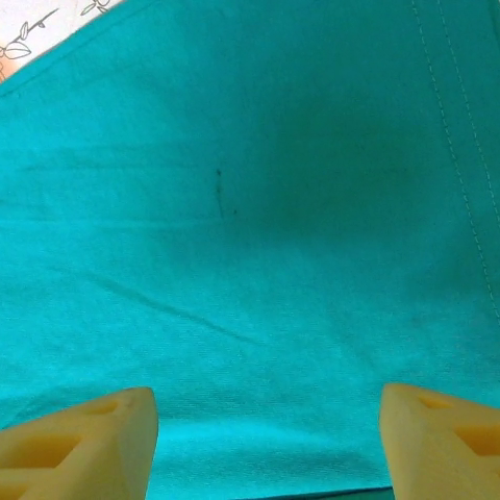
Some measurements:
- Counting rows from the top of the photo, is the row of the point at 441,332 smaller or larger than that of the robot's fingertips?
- Smaller.
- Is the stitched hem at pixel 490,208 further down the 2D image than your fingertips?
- No.
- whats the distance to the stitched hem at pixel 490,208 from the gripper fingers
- Approximately 0.081 metres.
